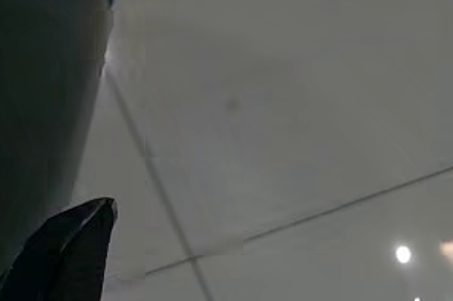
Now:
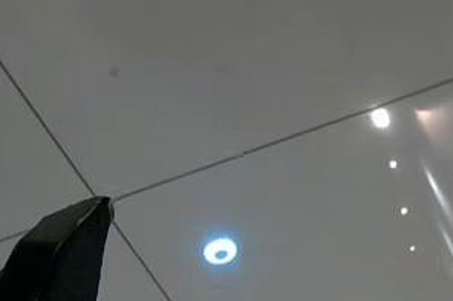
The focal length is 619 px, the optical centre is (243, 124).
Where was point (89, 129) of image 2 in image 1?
[263, 131]
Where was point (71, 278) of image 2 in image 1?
on the gripper
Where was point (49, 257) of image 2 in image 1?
on the gripper
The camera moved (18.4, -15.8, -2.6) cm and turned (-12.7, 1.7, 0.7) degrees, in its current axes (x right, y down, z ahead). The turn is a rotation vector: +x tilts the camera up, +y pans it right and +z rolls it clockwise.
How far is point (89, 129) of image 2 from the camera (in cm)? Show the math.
In image 1: (263, 131)
Lens distortion: small
With the camera's turn undone = (263, 131) rotated by (12.7, -1.7, -0.7) degrees = (244, -8)
Shift in x = 244 - 89 = 155 px
Pixels from centre = 244 - 243 = 1 px
Depth = (focal length * move right - pixels from centre * move ahead) / shift = (619 * 18.4 - 1 * (-2.6)) / 155 = (11389.6 - (-2.6)) / 155 = 11392.2 / 155 = 73.5 cm
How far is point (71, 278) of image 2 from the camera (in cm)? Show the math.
In image 1: it moves with the camera, so can't triangulate
Estimated depth ~ 8.9 cm
